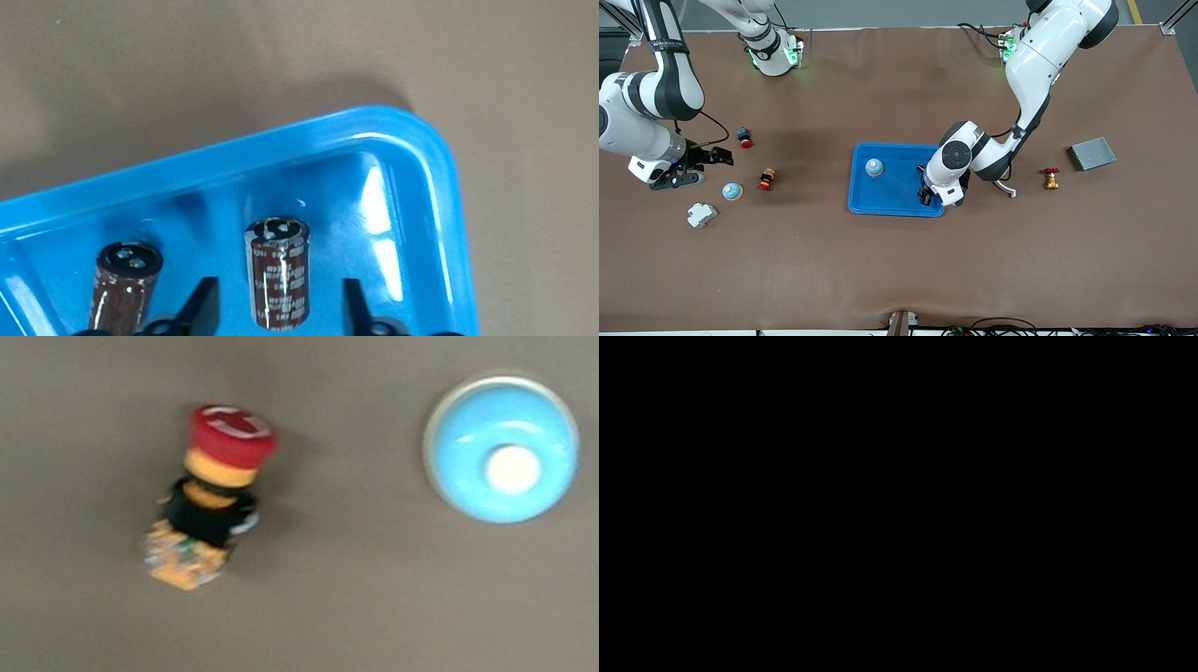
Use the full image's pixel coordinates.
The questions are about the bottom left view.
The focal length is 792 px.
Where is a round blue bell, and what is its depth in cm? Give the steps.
Location: (504, 450)
Edges: (424, 450), (577, 450)
Size in the image = 577 - 424 = 153 px
Real size ~ 6.2 cm
Distance = focal length * real size / size in the image = 792 * 6.2 / 153 = 32.1 cm
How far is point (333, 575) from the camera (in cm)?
37.0
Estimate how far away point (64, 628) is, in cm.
38.6
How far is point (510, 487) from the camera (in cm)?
31.1
